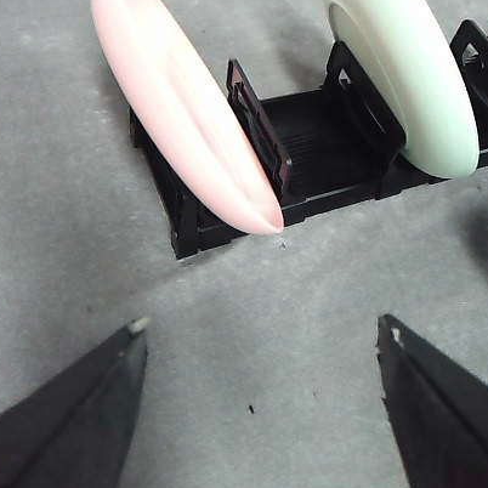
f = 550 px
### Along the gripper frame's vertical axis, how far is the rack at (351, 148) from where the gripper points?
down 2.0 inches

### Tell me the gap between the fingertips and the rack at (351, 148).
14.2 inches

